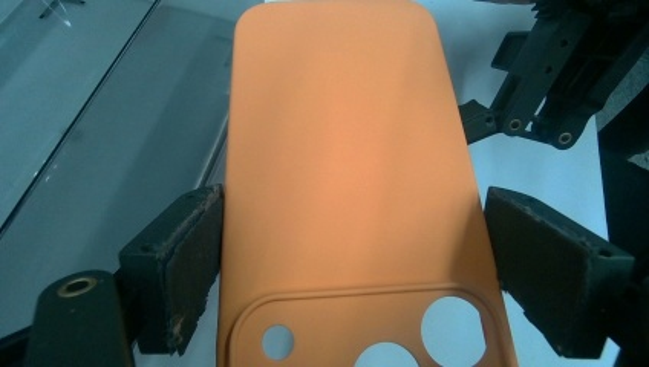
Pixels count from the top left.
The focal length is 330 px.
camera distance the spot at pixel [124, 126] minus the case at [345, 153] ... 4.0 inches
the spot at pixel [66, 312] vs the spot at pixel [438, 74] closest ... the spot at pixel [66, 312]
depth order the spot at pixel [17, 181] vs the spot at pixel [397, 233] - farther ... the spot at pixel [17, 181]
